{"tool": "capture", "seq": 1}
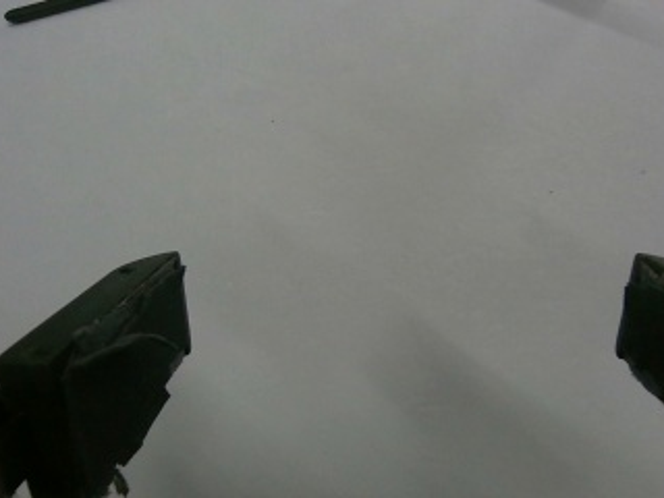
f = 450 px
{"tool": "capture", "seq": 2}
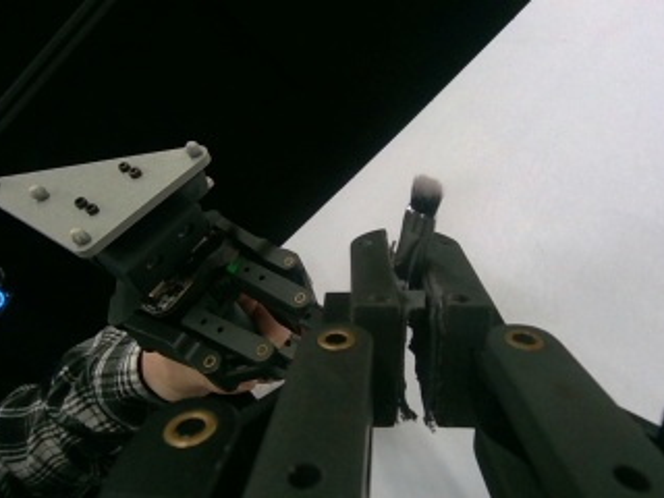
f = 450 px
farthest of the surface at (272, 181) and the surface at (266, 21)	the surface at (272, 181)
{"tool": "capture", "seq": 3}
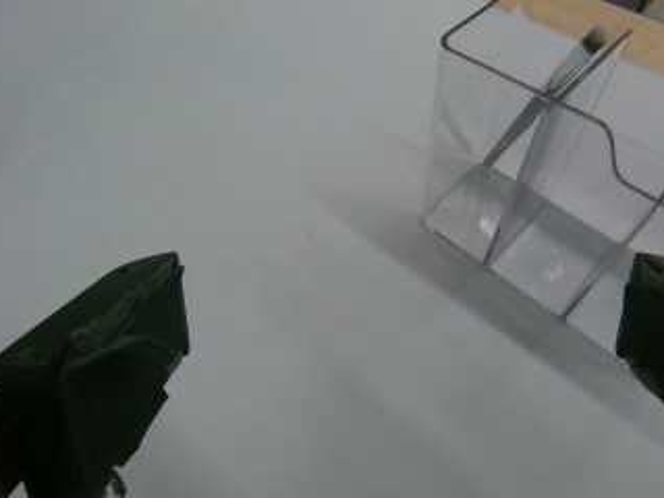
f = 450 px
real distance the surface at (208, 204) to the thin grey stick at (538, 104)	7 in
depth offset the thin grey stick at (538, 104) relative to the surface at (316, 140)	-6 in
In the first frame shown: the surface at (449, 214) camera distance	7 in
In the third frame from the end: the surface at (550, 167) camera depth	7 in
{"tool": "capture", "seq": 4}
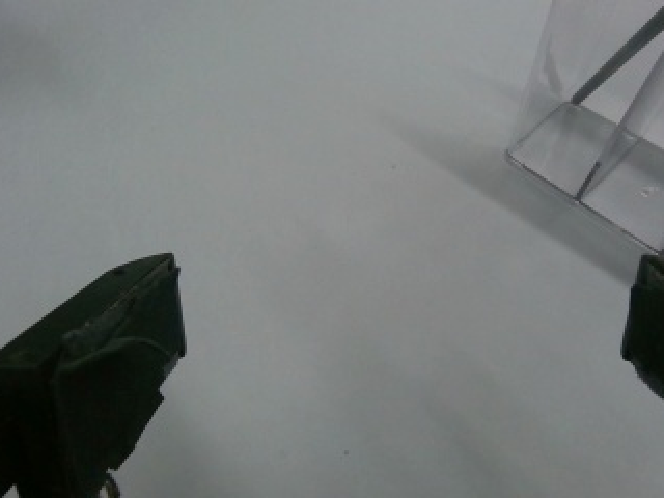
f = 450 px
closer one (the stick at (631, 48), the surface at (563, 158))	the stick at (631, 48)
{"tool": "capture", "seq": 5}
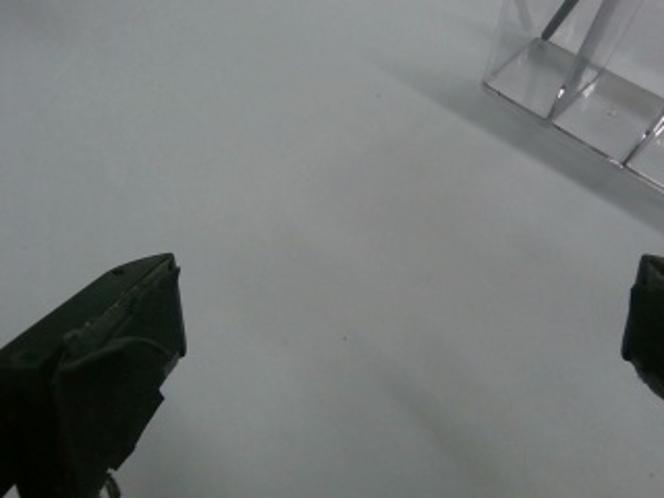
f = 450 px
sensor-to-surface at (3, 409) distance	2 in
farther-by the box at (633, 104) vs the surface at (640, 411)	3 in
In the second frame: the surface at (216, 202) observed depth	39 in
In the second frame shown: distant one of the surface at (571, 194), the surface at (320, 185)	the surface at (320, 185)
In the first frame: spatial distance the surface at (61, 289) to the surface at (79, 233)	1 in
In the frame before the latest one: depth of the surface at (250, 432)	7 in
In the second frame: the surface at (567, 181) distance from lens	11 in
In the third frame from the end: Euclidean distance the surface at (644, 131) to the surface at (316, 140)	8 in
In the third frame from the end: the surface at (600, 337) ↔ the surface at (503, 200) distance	3 in
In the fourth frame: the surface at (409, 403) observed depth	7 in
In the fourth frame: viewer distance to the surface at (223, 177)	9 in
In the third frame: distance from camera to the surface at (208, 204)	10 in
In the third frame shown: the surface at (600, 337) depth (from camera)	8 in
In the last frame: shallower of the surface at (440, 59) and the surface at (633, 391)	the surface at (633, 391)
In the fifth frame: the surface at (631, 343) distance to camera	3 in
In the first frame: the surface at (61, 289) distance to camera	7 in
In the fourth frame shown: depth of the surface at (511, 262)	8 in
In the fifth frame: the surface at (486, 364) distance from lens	7 in
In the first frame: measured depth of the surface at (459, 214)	7 in
